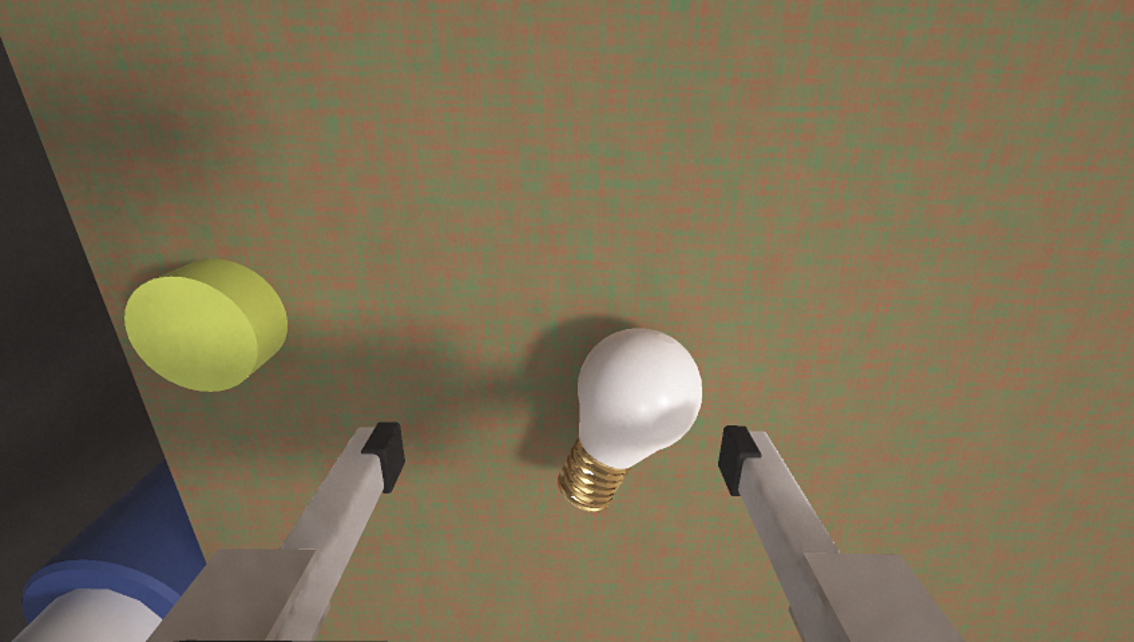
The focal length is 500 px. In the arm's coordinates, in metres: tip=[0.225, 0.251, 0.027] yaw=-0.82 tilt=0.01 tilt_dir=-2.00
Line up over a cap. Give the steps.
Cap: at (206, 324)
Spot straight below the gripper: (562, 358)
Error right in the picture: about -0.135 m
Error up in the picture: about 0.026 m
Picture right, in the arm's axes = (cos(yaw), sin(yaw)) = (cos(-0.82), sin(-0.82)) = (0.682, -0.731)
Picture up, in the arm's axes = (-sin(yaw), cos(yaw)) = (0.731, 0.682)
Move = error right * picture right + error up * picture up = -0.135 * (0.682, -0.731) + 0.026 * (0.731, 0.682) = (-0.073, 0.116) m
New position = tip + move = (0.225, 0.251) + (-0.073, 0.116) = (0.152, 0.367) m
Distance to move = sqrt((-0.073)^2 + 0.116^2) = 0.137 m
Already lined up (within 0.02 m)? 0.137 >= 0.02, so no
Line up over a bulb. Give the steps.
Bulb: at (627, 411)
Spot straight below the gripper: (562, 358)
Error right in the picture: about 0.023 m
Error up in the picture: about 0.004 m
Picture right, in the arm's axes = (cos(yaw), sin(yaw)) = (cos(-0.82), sin(-0.82)) = (0.682, -0.731)
Picture up, in the arm's axes = (-sin(yaw), cos(yaw)) = (0.731, 0.682)
Move = error right * picture right + error up * picture up = 0.023 * (0.682, -0.731) + 0.004 * (0.731, 0.682) = (0.019, -0.014) m
New position = tip + move = (0.225, 0.251) + (0.019, -0.014) = (0.244, 0.237) m
Distance to move = sqrt(0.019^2 + (-0.014)^2) = 0.024 m
Already lined up (within 0.02 m)? 0.024 >= 0.02, so no
